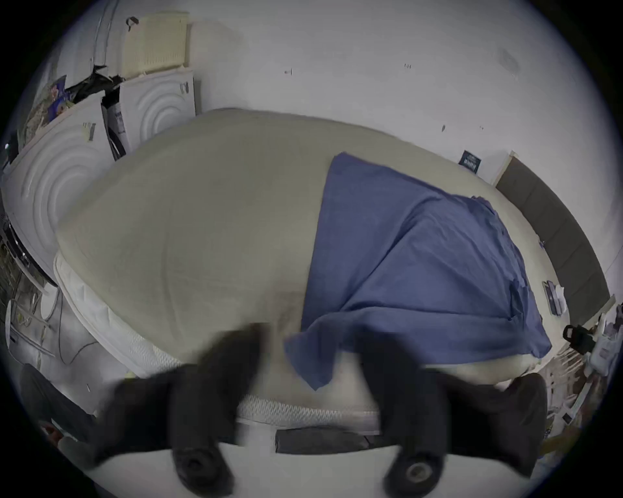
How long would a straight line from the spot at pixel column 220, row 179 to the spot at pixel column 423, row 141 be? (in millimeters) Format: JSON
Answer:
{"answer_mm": 1170}
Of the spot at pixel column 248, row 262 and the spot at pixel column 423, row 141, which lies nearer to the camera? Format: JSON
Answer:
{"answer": "spot at pixel column 248, row 262"}
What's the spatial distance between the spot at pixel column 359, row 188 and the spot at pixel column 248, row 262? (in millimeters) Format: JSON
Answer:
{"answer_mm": 261}
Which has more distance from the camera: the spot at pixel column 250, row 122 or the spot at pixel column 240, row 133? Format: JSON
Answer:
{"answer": "spot at pixel column 250, row 122"}
